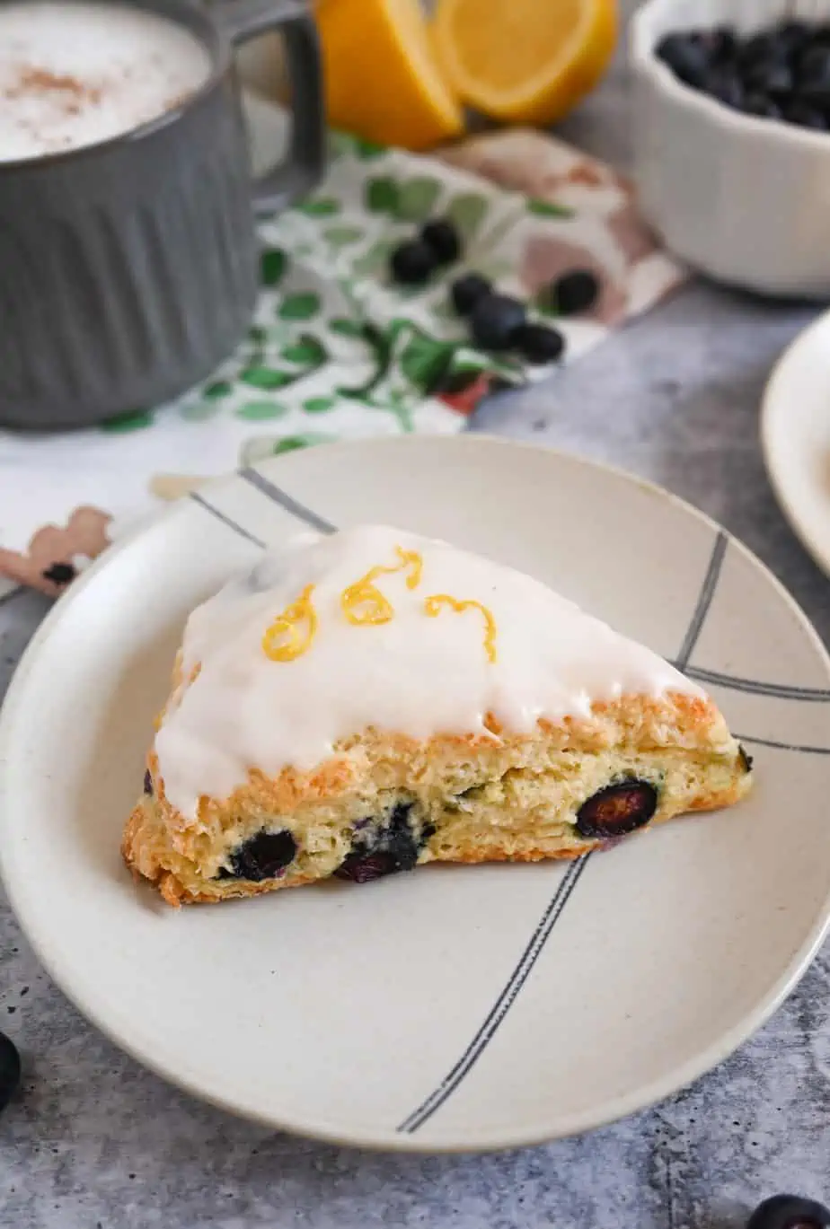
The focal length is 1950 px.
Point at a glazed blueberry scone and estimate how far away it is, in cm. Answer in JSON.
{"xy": [407, 728], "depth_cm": 34.0}
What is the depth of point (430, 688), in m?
0.343
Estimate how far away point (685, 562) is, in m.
0.391
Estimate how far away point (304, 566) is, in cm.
36.6
